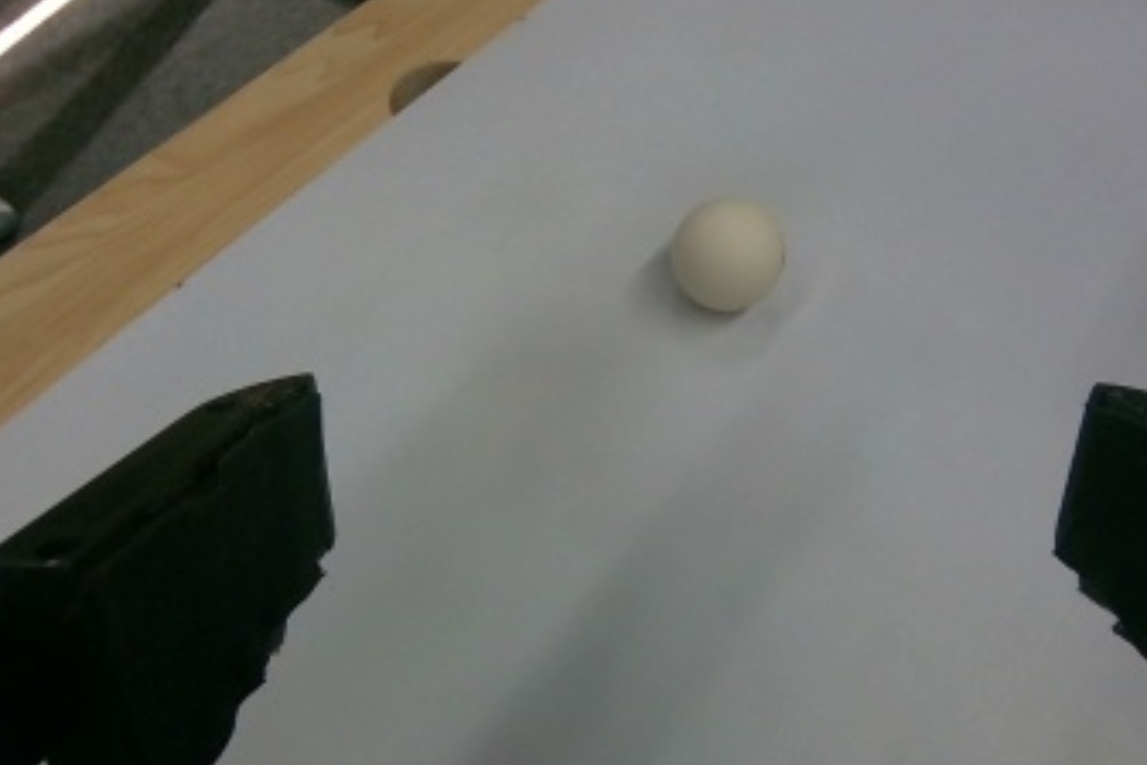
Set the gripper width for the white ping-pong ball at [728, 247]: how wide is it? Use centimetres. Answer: 3.8
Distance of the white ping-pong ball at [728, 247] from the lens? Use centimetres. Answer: 25.0
